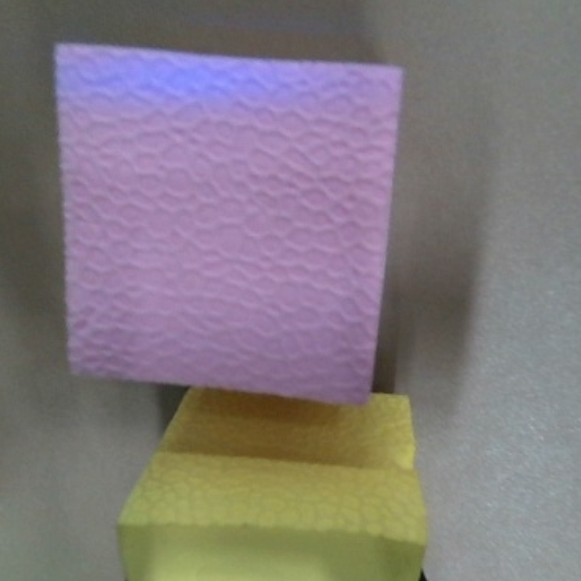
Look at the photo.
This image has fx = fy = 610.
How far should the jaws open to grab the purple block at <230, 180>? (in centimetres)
5.6 cm.
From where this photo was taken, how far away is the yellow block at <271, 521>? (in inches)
4.4 in.
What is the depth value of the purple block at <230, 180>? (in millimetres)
103 mm.
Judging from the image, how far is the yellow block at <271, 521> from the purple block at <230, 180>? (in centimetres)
6.1 cm.
